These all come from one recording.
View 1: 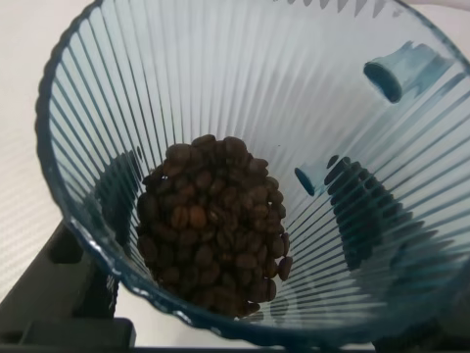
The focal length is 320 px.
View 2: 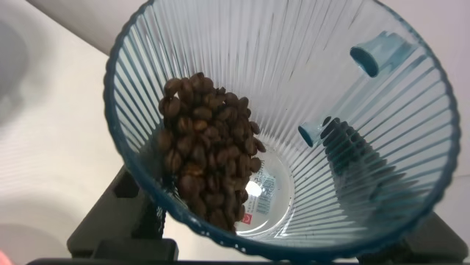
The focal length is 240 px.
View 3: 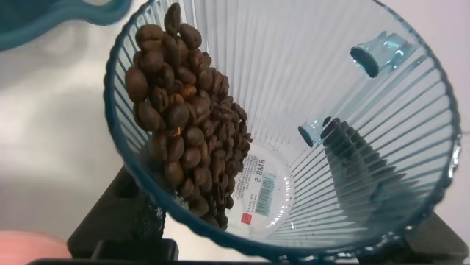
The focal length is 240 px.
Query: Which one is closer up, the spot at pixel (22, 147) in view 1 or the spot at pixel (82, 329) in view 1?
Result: The spot at pixel (82, 329) in view 1
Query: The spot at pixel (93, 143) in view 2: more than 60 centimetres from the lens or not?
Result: No
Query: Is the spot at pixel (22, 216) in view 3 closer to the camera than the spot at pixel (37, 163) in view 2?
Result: Yes
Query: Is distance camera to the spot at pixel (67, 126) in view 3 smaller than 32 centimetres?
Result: Yes
